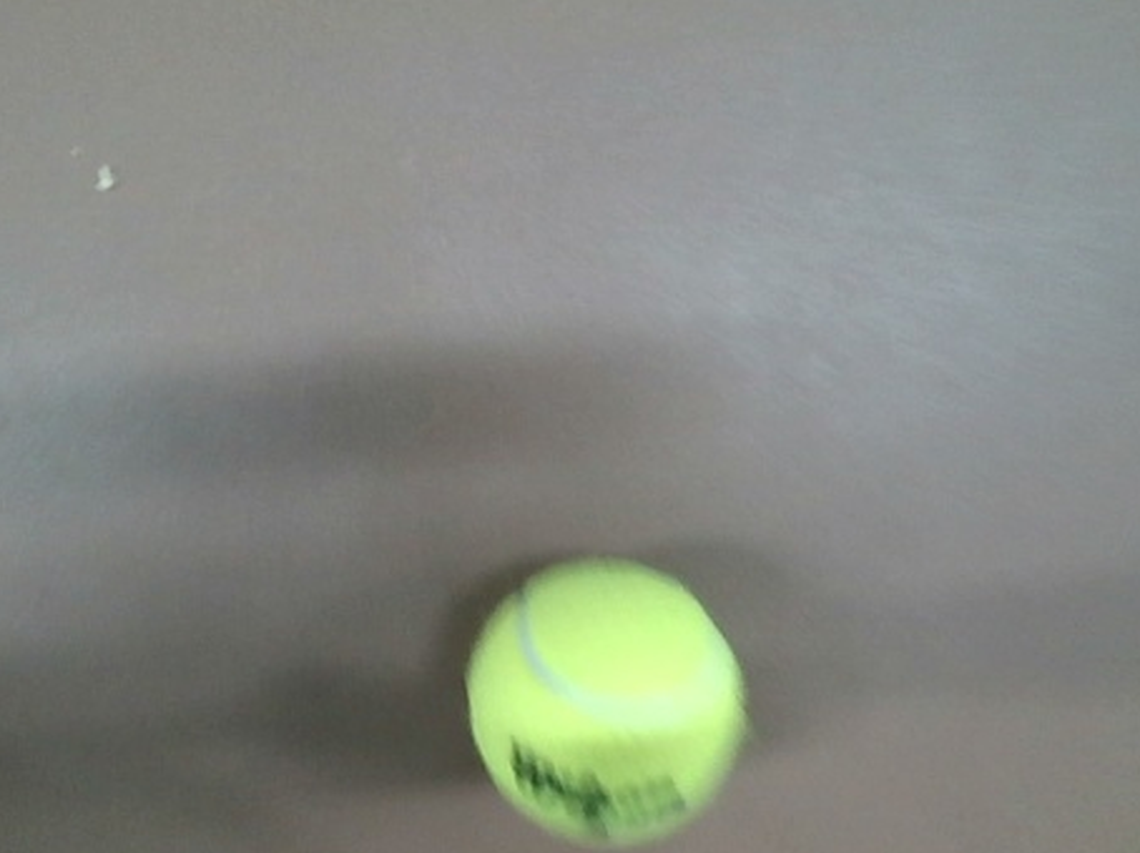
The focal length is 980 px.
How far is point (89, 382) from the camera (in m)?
0.27
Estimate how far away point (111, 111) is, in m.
0.26
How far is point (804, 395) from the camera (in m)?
0.27
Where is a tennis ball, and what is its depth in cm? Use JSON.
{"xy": [606, 681], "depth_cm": 22.7}
